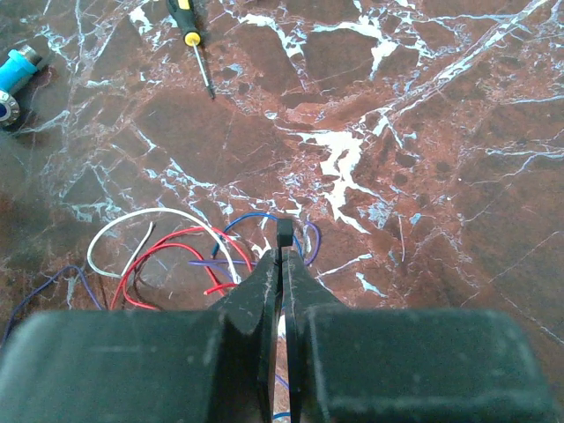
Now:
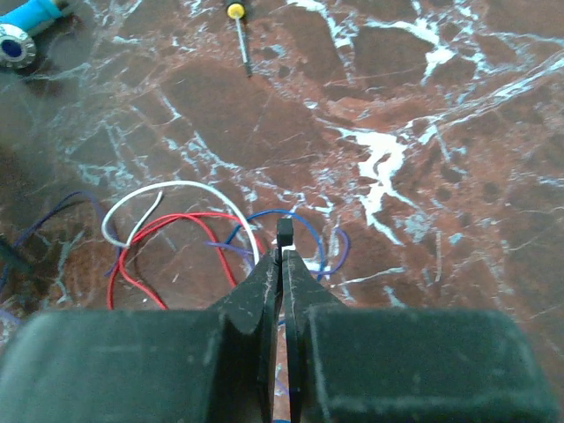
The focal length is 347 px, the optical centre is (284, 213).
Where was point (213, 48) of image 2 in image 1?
[177, 77]
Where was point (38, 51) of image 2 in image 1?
[21, 107]
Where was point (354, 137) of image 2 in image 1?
[314, 140]
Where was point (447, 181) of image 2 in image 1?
[402, 166]
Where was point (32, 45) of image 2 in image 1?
[14, 103]
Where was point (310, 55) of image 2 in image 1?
[265, 69]
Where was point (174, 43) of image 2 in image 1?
[142, 78]
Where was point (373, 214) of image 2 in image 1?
[338, 208]
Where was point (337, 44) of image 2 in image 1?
[289, 54]
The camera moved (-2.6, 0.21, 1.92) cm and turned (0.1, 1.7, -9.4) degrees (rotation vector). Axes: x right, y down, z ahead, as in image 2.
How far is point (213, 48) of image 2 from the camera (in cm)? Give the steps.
Same point in image 1: (177, 77)
Lens distortion: small
Without the rotation = (177, 77) rotated by (-0.1, -1.7, 9.4) degrees = (190, 60)
Parallax in x = 190 − 213 = -23 px
Pixels from centre = 190 − 284 = -94 px
Depth = (focal length × move right − pixels from centre × move ahead) / parallax = (347 × (-2.6) − (-94) × 1.92) / (-23) = (-902.2 − (-180.48)) / (-23) = -721.72 / (-23) = 31.4 cm
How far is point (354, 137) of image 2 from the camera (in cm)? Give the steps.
Same point in image 1: (314, 140)
Lens distortion: small
Without the rotation = (314, 140) rotated by (-0.1, -1.7, 9.4) degrees = (315, 146)
Parallax in x = 315 − 354 = -39 px
Pixels from centre = 315 − 284 = 31 px
Depth = (focal length × move right − pixels from centre × move ahead) / parallax = (347 × (-2.6) − 31 × 1.92) / (-39) = (-902.2 − 59.52) / (-39) = -961.72 / (-39) = 24.7 cm
